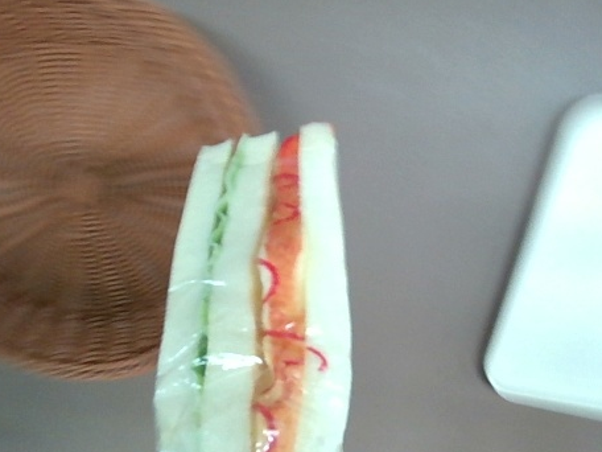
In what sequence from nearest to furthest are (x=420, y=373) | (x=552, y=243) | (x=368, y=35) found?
1. (x=368, y=35)
2. (x=552, y=243)
3. (x=420, y=373)

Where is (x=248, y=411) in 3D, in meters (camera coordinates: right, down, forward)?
(-0.012, 0.043, 0.117)

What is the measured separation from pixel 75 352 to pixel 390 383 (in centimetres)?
27.3

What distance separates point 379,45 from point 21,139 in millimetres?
288

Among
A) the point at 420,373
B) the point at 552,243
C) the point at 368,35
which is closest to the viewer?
the point at 368,35

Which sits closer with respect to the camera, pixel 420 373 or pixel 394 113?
pixel 394 113

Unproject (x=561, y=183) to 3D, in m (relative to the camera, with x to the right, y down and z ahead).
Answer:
(0.218, -0.036, 0.419)

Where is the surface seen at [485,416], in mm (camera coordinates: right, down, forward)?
(177, 183, 469)

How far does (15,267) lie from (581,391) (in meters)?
0.52

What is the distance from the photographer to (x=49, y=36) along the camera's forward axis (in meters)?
0.39

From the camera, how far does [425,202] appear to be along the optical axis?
428 millimetres

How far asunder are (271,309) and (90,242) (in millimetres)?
346

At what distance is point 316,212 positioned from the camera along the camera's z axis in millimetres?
143

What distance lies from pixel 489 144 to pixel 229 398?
359 mm

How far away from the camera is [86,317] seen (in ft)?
1.45

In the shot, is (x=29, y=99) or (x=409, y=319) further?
(x=409, y=319)

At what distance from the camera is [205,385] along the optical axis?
0.12 metres

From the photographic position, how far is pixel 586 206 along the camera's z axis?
422 millimetres

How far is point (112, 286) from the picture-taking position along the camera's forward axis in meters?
0.44

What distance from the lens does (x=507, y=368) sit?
17.92 inches

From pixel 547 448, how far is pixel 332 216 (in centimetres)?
46.1

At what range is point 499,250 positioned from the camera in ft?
1.43

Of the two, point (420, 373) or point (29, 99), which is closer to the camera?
point (29, 99)
